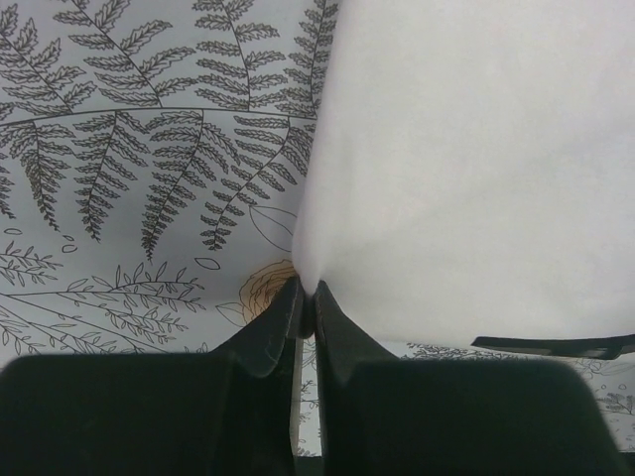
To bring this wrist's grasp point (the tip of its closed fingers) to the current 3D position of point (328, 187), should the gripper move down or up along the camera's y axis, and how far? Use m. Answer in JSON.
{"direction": "up", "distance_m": 0.035}

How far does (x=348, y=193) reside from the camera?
12.4 centimetres

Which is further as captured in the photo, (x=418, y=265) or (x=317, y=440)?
(x=317, y=440)

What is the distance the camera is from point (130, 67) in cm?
10.4

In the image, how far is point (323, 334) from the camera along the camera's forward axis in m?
0.09

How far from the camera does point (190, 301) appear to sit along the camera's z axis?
0.491 feet

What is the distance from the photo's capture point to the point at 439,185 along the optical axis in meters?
0.13

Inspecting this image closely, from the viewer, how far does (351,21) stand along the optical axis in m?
0.10

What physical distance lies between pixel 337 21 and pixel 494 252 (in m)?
0.10

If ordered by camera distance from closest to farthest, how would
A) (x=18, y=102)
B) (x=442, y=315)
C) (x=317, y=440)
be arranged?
(x=18, y=102), (x=442, y=315), (x=317, y=440)

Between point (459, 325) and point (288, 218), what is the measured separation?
0.271 ft

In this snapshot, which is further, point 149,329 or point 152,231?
point 149,329

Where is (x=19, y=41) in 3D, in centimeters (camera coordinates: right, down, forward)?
(-7.4, -5.1, 9.8)

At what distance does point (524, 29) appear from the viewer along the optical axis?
103mm

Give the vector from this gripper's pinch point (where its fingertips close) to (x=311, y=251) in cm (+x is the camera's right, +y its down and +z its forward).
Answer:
(0.2, -1.5, -1.4)

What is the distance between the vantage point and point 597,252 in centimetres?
14.5

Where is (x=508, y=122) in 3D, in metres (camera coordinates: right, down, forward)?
(0.060, -0.036, 0.116)

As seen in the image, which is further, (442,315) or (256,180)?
(442,315)

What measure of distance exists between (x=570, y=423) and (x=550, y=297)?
144 millimetres

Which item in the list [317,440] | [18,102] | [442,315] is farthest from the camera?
[317,440]

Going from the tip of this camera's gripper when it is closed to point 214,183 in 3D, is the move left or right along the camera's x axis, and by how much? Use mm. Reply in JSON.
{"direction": "left", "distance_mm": 29}

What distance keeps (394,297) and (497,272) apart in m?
0.04

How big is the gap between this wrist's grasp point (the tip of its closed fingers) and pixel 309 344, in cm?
3.4

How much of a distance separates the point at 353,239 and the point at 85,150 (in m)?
0.09

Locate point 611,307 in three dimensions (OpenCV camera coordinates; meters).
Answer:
(0.126, 0.028, 0.160)

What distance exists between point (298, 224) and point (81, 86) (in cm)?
7.5

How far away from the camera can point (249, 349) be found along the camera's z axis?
0.08 m
